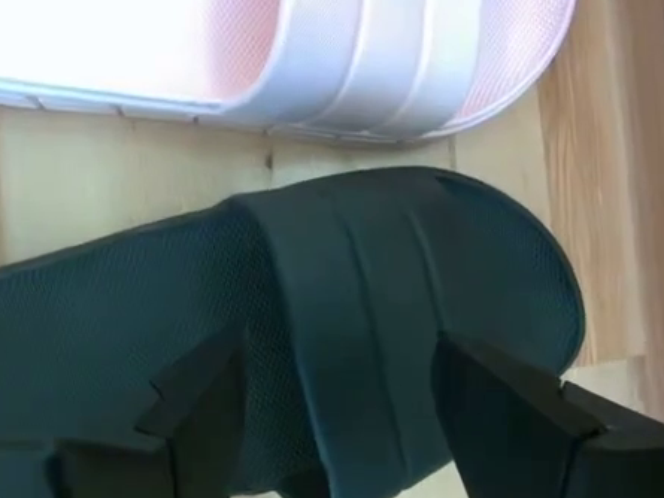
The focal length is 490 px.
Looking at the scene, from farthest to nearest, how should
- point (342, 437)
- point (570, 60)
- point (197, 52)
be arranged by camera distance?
point (570, 60) → point (197, 52) → point (342, 437)

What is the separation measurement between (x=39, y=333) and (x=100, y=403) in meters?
0.027

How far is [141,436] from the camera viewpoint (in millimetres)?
56

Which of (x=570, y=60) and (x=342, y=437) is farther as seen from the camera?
(x=570, y=60)

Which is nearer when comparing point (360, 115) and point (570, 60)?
point (360, 115)

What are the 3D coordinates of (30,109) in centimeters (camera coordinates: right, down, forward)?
(-10.1, -4.7, 15.4)

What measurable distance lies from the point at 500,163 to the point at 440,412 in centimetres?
14.1

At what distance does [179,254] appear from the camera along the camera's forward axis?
14.4 cm

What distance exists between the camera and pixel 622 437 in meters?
0.060

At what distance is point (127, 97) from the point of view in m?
0.142

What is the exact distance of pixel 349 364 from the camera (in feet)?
0.413

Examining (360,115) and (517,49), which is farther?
(517,49)

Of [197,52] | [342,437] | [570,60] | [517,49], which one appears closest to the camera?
[342,437]

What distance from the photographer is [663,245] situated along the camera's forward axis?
0.787ft

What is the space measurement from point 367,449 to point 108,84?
128mm

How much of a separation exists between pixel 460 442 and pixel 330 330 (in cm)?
4.4

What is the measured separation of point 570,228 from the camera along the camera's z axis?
22.3 cm

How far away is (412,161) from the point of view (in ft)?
0.647

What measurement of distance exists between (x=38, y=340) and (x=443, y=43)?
0.490 ft

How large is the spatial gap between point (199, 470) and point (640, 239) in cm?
23.7

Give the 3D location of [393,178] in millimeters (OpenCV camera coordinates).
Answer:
(20, -23, 160)

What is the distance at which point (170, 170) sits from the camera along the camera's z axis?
0.552 feet

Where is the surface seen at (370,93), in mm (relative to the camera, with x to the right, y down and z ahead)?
(11, -46, 145)
